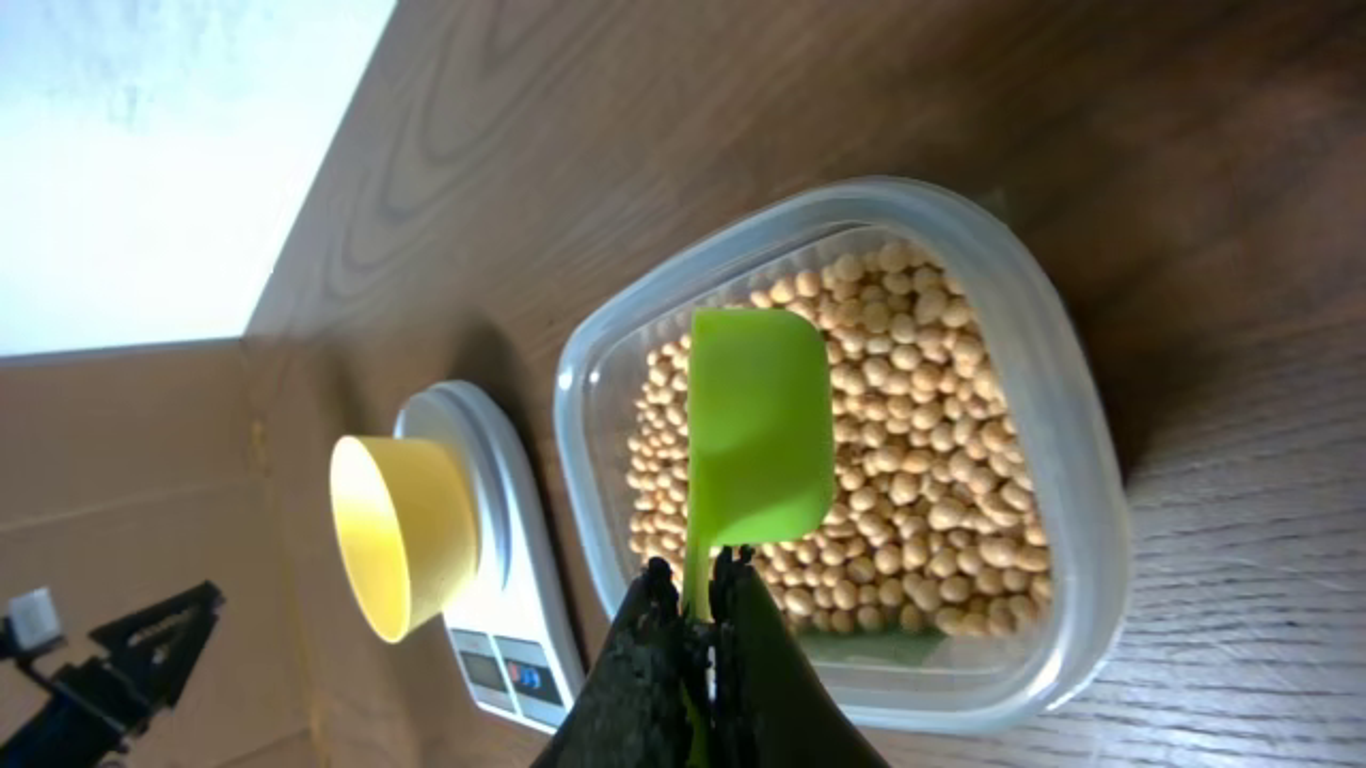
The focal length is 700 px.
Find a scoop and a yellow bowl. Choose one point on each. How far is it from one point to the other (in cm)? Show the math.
Scoop: pixel (760, 425), depth ≈ 11.2 cm
Yellow bowl: pixel (406, 513), depth ≈ 35.3 cm
Offset across the image ≈ 16.3 cm
Depth offset = 35.3 - 11.2 = 24.1 cm
Straight-line distance = √(offset across the image² + depth offset²) = √(16.3² + 24.1²) = 29.1 cm
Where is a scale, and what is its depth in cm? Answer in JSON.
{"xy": [504, 617], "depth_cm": 41.6}
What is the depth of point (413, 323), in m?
0.520
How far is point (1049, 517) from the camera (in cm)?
11.8
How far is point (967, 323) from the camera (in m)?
0.154
